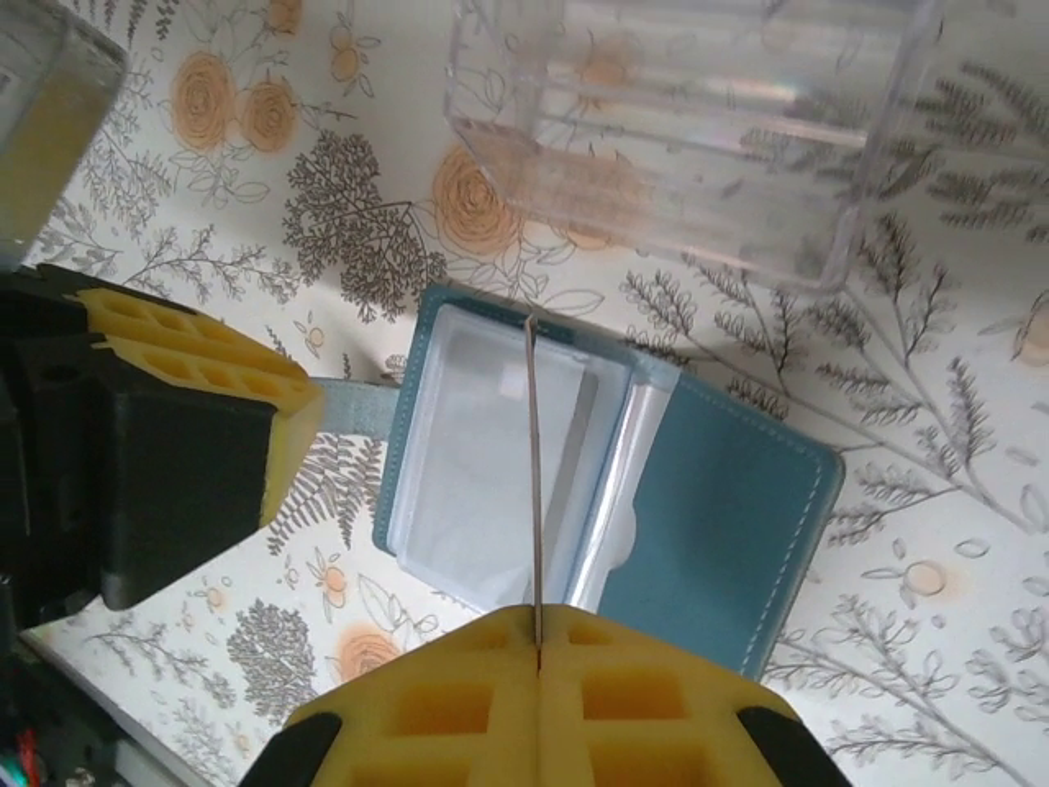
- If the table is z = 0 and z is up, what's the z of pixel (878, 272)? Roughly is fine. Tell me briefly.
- Its height is 0 centimeters.
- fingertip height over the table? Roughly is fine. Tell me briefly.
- I'd estimate 11 centimeters.
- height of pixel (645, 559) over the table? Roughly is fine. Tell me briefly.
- Its height is 2 centimeters.
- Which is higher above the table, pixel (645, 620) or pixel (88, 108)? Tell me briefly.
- It's pixel (88, 108).
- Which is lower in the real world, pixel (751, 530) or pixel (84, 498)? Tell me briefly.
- It's pixel (751, 530).
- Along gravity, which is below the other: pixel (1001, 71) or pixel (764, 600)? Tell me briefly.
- Pixel (1001, 71) is lower.
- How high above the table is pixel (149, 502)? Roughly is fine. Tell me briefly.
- It's 11 centimeters up.
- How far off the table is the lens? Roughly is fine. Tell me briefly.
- It's 19 centimeters up.
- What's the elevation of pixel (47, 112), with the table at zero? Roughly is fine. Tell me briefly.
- Its height is 13 centimeters.
